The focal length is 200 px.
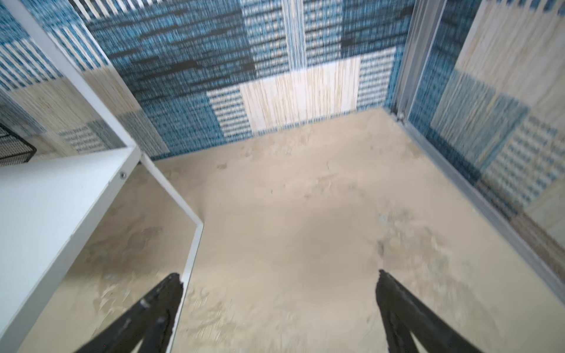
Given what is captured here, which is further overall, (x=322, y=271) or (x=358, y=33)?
(x=358, y=33)

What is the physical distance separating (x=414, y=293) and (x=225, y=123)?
0.438 m

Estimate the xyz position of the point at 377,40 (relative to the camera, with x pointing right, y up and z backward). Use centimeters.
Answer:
(18.9, 24.0, -38.3)

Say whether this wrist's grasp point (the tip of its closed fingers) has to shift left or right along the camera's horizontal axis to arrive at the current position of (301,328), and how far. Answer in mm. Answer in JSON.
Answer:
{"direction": "right", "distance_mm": 26}

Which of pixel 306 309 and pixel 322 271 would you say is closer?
pixel 306 309

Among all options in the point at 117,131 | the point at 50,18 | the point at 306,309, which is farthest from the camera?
the point at 50,18

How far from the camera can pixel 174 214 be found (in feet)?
1.164

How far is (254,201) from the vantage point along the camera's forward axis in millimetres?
343

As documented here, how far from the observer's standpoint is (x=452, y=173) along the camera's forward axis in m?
0.356

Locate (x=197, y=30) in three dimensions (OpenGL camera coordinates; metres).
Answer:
(-0.141, 0.232, -0.344)

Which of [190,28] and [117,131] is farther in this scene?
[190,28]

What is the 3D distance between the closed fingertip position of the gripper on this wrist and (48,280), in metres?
0.155

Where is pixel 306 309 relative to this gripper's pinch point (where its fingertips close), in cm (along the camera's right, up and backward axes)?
(3.2, -9.7, -13.7)

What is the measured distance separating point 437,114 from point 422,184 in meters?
0.166

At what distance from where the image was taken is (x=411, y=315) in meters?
0.071

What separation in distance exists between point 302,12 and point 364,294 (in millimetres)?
412

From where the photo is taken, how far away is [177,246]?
1.023ft

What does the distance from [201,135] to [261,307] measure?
1.231 ft

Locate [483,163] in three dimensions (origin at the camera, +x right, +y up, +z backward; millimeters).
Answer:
(320, 16, -312)

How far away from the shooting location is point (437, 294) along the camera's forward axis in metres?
0.219

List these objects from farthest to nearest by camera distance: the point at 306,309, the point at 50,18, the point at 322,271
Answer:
1. the point at 50,18
2. the point at 322,271
3. the point at 306,309

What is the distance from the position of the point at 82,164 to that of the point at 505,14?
0.517 metres

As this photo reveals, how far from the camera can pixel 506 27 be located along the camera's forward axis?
0.820ft

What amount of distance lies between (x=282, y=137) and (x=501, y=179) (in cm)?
36.2

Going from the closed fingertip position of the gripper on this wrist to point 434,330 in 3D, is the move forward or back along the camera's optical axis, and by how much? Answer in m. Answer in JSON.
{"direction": "back", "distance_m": 0.032}

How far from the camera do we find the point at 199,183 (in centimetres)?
39.4

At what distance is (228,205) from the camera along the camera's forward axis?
0.347 metres
